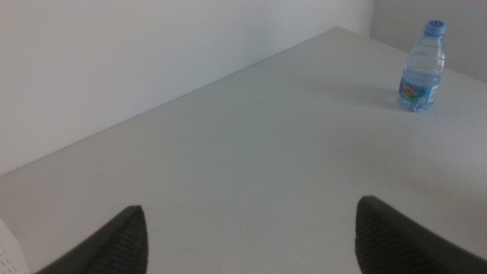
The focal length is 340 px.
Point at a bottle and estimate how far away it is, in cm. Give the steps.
Location: (424, 62)
Edge pixels: (413, 111), (436, 20)
Size in pixels = √((436 - 413)² + (111 - 20)²) = 94 px
Actual size ≈ 16.5 cm
Distance = focal length · actual size / size in pixels = 340 · 16.5 / 94 = 59.7 cm
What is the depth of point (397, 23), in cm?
100.0
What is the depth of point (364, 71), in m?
0.781
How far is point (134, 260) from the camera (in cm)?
10.4
